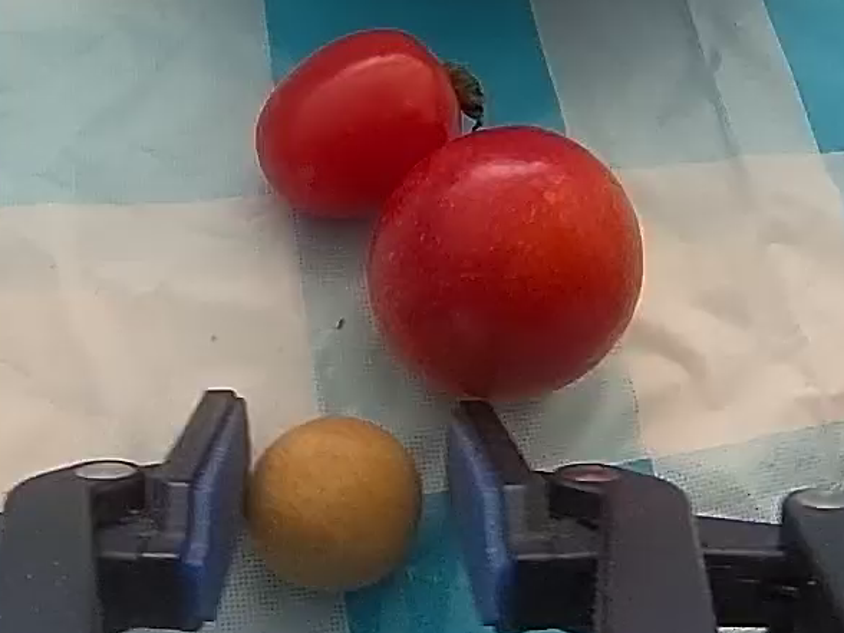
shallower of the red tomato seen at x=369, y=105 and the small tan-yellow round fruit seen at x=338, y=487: the small tan-yellow round fruit
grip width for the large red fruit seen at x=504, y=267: 42 millimetres
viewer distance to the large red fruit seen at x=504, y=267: 153 millimetres
